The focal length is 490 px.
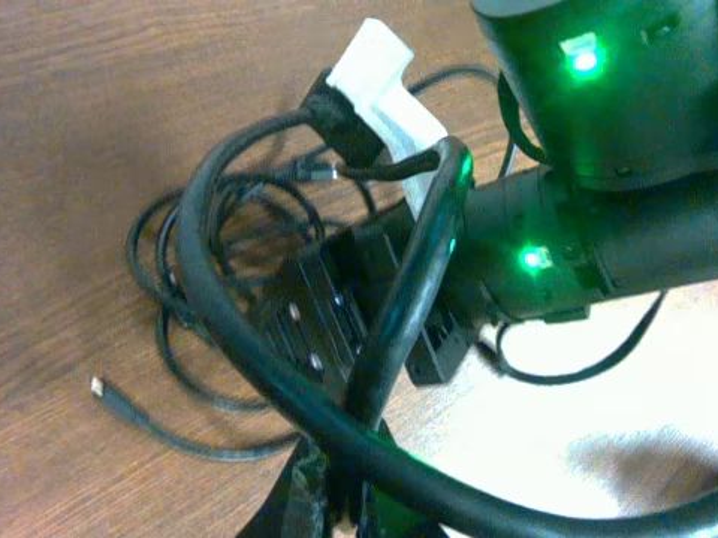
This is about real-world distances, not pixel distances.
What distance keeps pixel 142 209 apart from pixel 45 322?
0.269 feet

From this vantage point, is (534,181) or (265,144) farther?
(265,144)

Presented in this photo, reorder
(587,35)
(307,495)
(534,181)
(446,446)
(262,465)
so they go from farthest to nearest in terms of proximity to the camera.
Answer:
(446,446) → (262,465) → (534,181) → (587,35) → (307,495)

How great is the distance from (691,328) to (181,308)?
417mm

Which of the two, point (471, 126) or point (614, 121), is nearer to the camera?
point (614, 121)

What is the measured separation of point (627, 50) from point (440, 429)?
0.257 metres

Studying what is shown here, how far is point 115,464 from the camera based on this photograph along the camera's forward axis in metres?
0.249

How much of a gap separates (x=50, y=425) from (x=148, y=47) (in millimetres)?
244

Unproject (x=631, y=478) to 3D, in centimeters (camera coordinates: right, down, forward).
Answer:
(20.0, 15.4, 35.4)

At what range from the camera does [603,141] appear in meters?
0.130

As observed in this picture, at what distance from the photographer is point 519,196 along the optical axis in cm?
17.5

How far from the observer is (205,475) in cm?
26.1

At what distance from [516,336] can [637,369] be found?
115 millimetres

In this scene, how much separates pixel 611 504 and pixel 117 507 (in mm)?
320

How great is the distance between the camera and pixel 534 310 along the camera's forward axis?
185 mm

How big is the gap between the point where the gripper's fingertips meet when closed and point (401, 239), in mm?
95

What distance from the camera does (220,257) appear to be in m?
0.298

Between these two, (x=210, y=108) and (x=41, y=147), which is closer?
(x=41, y=147)

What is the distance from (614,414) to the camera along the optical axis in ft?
1.196

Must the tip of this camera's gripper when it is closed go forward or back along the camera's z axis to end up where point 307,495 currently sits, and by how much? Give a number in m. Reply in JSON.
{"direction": "back", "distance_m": 0.031}

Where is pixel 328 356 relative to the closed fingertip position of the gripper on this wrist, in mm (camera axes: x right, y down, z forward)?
(-11, 1, 100)

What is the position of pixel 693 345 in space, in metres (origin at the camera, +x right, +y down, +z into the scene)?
(0.286, 0.066, 0.414)

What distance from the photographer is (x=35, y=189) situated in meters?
0.275

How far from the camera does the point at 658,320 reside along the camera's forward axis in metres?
0.409

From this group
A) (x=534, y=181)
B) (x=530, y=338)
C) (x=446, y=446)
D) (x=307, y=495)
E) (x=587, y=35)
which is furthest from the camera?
(x=530, y=338)

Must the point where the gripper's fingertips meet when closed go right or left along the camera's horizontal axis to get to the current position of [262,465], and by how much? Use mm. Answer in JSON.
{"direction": "left", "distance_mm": 53}

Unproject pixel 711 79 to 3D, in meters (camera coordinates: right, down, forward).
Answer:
(0.082, -0.044, 0.112)
